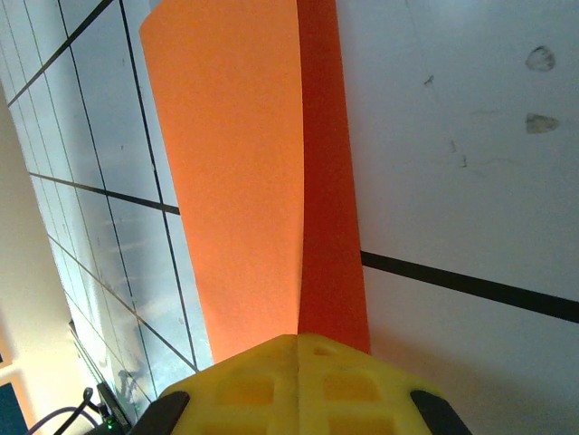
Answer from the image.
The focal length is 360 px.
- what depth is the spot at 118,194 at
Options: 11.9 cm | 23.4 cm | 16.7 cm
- 23.4 cm
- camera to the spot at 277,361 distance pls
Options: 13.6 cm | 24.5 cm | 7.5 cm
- 7.5 cm
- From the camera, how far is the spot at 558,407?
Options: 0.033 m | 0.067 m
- 0.067 m
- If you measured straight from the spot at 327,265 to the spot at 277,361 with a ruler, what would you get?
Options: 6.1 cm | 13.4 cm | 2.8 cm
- 2.8 cm
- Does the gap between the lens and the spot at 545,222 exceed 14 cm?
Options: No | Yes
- No
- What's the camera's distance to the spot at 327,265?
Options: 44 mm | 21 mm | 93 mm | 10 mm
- 93 mm
